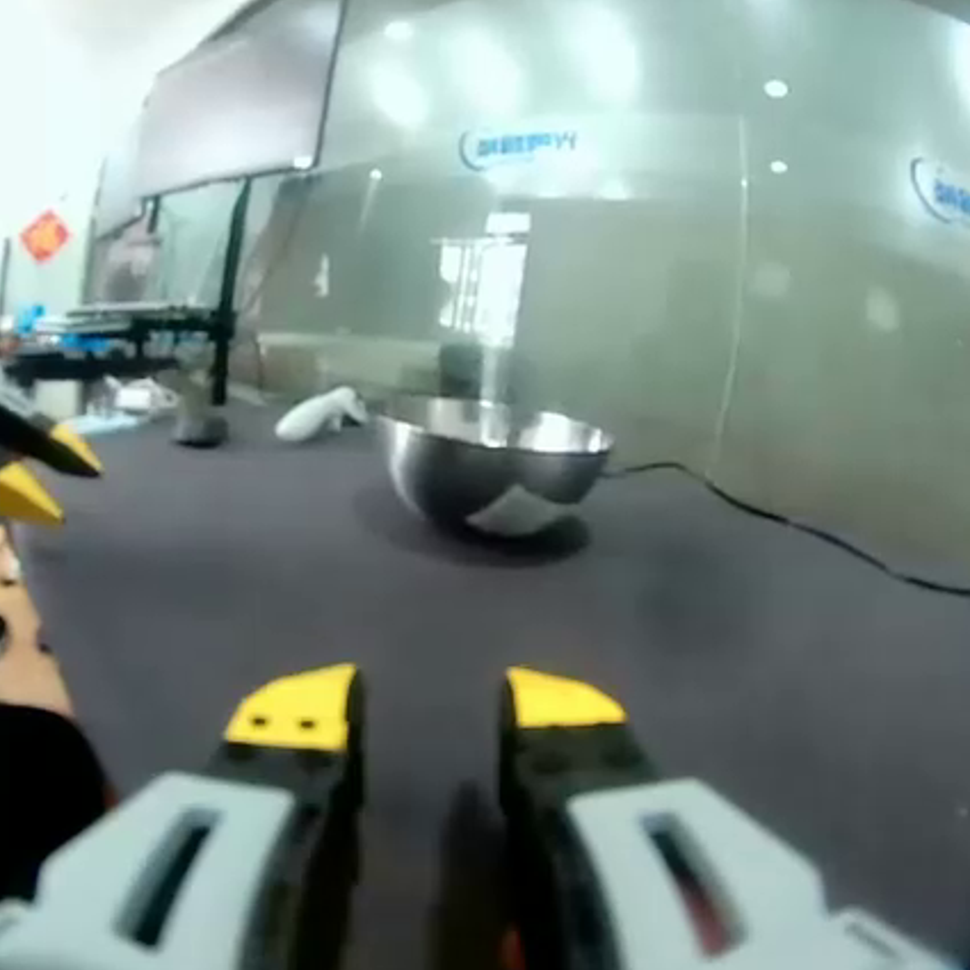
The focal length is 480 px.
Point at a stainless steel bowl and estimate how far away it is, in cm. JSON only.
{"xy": [489, 469], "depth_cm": 30.0}
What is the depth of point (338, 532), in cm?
35.6
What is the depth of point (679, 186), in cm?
58.7
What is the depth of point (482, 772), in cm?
15.3
